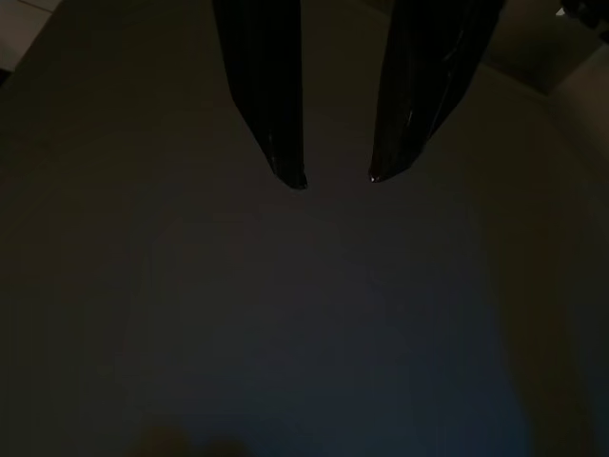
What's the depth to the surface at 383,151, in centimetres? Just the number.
10
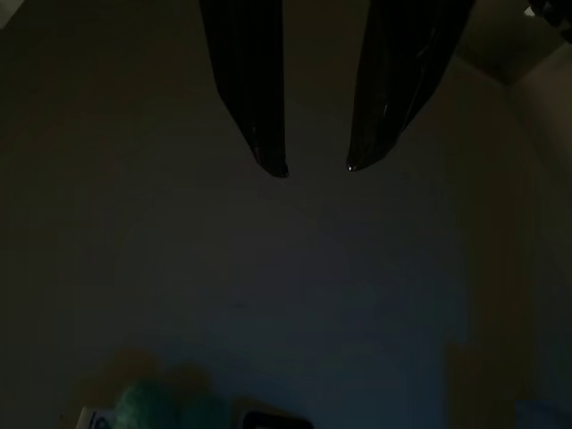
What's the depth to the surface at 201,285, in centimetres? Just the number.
27
